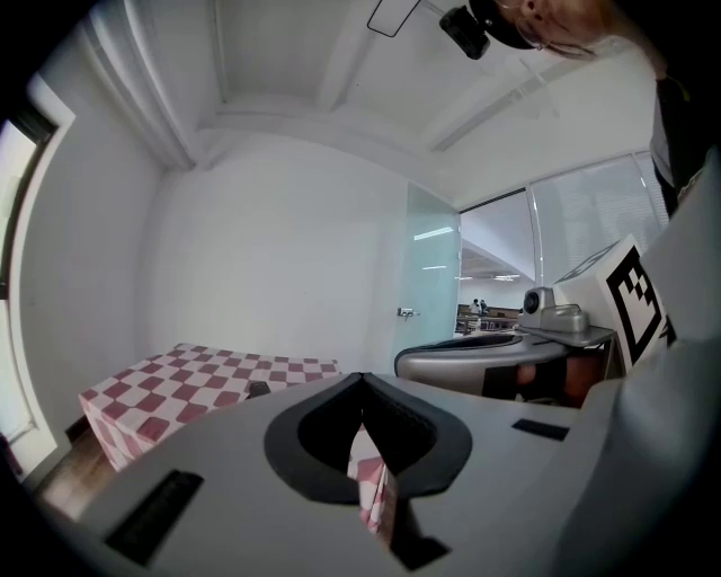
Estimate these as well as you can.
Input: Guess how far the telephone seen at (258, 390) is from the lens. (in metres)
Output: 0.38
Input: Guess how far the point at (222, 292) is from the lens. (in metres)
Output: 1.10
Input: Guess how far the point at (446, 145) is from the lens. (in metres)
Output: 1.99
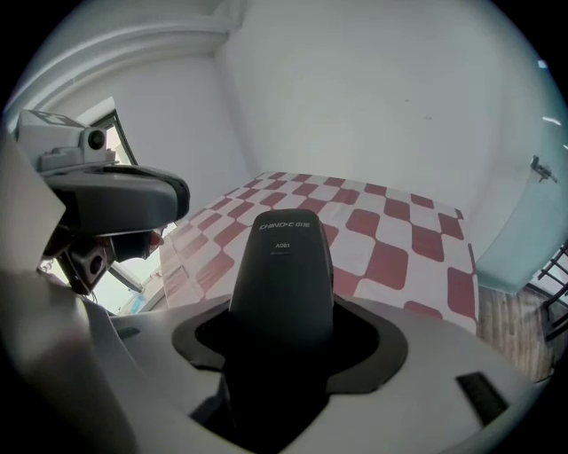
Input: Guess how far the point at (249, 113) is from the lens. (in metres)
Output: 1.03
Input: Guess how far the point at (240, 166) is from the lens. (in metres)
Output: 1.47
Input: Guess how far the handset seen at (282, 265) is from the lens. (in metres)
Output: 0.08
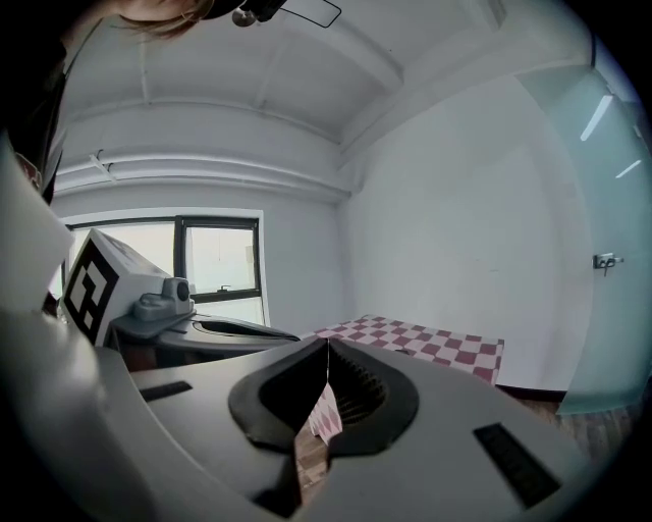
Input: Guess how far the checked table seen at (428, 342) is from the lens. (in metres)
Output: 0.55
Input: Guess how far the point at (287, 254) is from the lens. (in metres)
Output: 1.69
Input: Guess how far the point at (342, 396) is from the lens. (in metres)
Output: 0.07
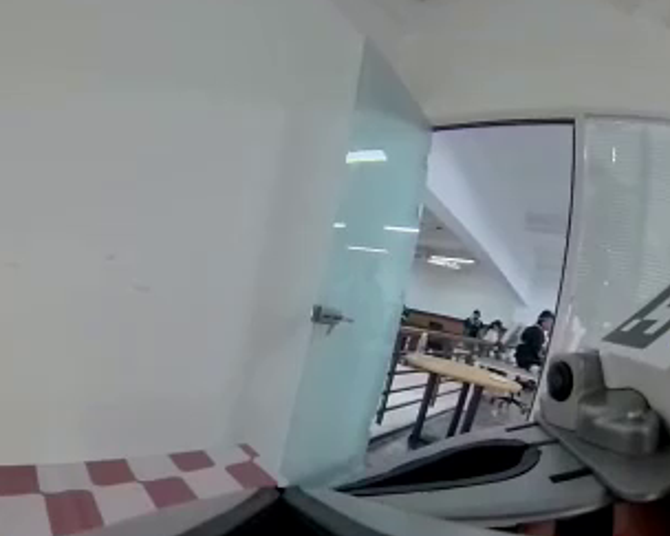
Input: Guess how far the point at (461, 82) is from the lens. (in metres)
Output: 2.14
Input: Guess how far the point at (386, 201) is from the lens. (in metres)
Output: 1.81
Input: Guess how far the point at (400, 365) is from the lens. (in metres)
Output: 2.93
